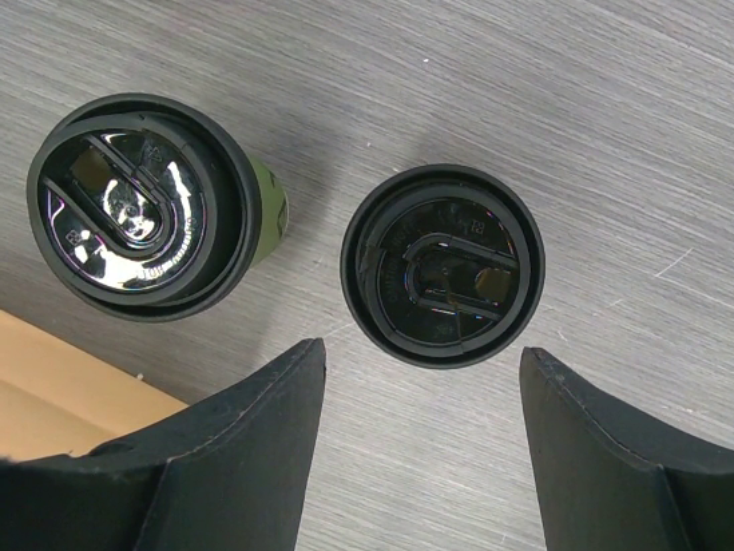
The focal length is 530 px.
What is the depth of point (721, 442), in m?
0.339
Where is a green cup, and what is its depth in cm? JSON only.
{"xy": [145, 209], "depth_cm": 19.4}
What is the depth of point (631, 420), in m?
0.089
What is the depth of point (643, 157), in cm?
31.0
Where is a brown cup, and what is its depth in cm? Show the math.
Location: (441, 264)
Opposite edges: (340, 266), (544, 266)
Span in the image = 544 - 340 = 204 px
Physical span ≈ 8.6 cm
Depth = focal length · physical span / span in the image = 530 · 8.6 / 204 = 22.3 cm
